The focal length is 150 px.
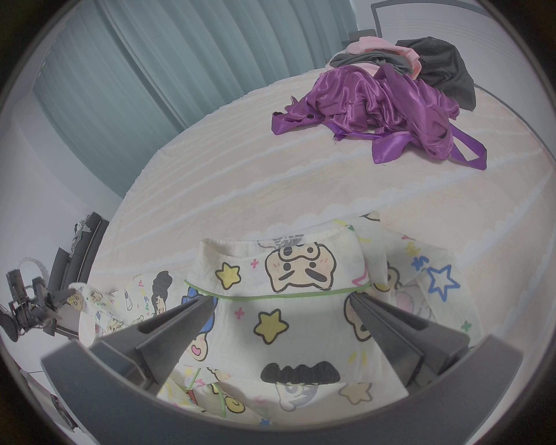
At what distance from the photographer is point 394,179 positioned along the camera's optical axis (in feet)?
0.418

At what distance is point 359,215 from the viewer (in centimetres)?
12.3

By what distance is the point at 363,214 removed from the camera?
0.399 feet

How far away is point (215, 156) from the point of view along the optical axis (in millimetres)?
318

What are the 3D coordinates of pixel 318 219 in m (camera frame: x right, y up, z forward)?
(0.037, 0.003, 0.134)

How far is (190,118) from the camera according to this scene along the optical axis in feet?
3.548

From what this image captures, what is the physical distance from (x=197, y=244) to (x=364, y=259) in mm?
181

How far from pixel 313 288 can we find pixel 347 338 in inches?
1.54

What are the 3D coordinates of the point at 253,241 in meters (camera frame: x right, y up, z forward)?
(-0.024, -0.019, 0.145)

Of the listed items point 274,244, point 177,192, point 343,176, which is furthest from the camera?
point 177,192

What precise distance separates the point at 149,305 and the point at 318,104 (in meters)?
0.393

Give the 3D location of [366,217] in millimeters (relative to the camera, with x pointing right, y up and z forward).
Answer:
(71, 4, 109)

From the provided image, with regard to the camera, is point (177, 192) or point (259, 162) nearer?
point (259, 162)

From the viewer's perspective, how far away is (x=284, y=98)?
41.1 cm

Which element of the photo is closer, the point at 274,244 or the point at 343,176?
the point at 274,244

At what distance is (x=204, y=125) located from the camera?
0.650 m

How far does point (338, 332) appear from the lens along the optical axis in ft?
0.250

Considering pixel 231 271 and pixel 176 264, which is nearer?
pixel 231 271

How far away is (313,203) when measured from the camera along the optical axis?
0.148 m

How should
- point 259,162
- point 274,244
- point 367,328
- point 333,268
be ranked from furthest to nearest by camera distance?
1. point 259,162
2. point 274,244
3. point 333,268
4. point 367,328

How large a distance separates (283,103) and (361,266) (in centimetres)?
49.0

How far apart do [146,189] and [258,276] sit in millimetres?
622

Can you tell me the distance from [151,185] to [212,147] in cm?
31.3
